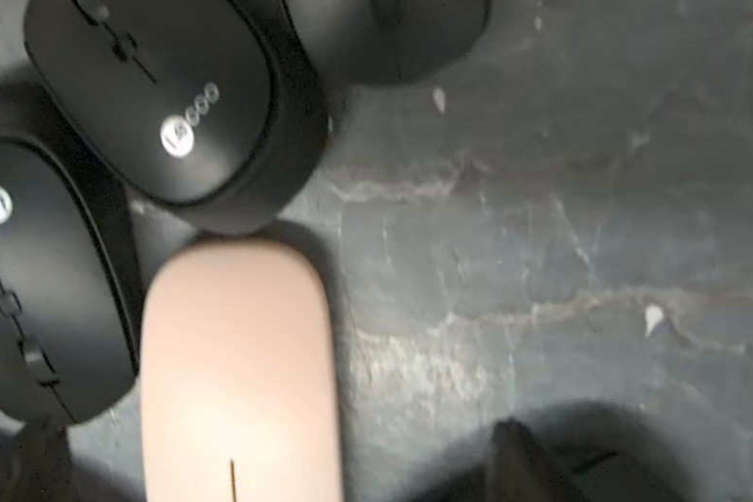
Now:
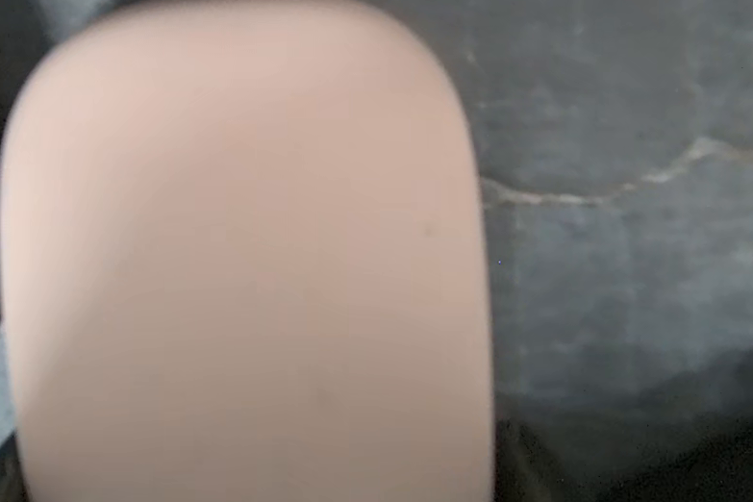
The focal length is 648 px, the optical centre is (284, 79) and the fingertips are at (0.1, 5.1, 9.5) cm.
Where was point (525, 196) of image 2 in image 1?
[372, 337]
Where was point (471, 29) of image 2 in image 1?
[343, 259]
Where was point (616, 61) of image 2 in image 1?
[406, 275]
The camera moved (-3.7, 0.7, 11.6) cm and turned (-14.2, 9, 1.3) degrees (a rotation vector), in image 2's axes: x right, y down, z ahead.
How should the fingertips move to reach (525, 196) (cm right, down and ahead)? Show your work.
In image 1: (372, 337)
Lens distortion: small
Corrected for the turn = (372, 337) rotated by (14.2, -9, -1.3) degrees = (271, 162)
Parallax in x = 271 - 525 = -254 px
Pixels from centre = 271 - 284 = -13 px
Depth = (focal length · move right - pixels from centre · move ahead) / parallax = (648 · (-3.7) - (-13) · 11.6) / (-254) = (-2397.6 - (-150.8)) / (-254) = -2246.8 / (-254) = 8.8 cm
Right of the camera = (x - centre x) · depth / focal length = (525 - 284) · 8.8 / 648 = 3.3 cm
Down from the camera = (y - centre y) · depth / focal length = (196 - 79) · 8.8 / 648 = 1.6 cm
Offset = (right, down, depth) - fingertips = (3.3, 1.6, 8.8) - (0.1, 5.1, 9.5) = (3.2, -3.5, -0.7) cm
If I closed now, would that point be between the fingertips? no
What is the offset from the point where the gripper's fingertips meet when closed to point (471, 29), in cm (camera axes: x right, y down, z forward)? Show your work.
In image 1: (343, 259)
Lens distortion: small
Corrected for the turn = (343, 259) rotated by (14.2, -9, -1.3) degrees = (242, 93)
Parallax in x = 242 - 471 = -229 px
Pixels from centre = 242 - 284 = -42 px
Depth = (focal length · move right - pixels from centre · move ahead) / parallax = (648 · (-3.7) - (-42) · 11.6) / (-229) = (-2397.6 - (-487.2)) / (-229) = -1910.4 / (-229) = 8.3 cm
Right of the camera = (x - centre x) · depth / focal length = (471 - 284) · 8.3 / 648 = 2.4 cm
Down from the camera = (y - centre y) · depth / focal length = (29 - 79) · 8.3 / 648 = -0.6 cm
Offset = (right, down, depth) - fingertips = (2.4, -0.6, 8.3) - (0.1, 5.1, 9.5) = (2.3, -5.7, -1.2) cm
If I closed now, would that point be between the fingertips? no
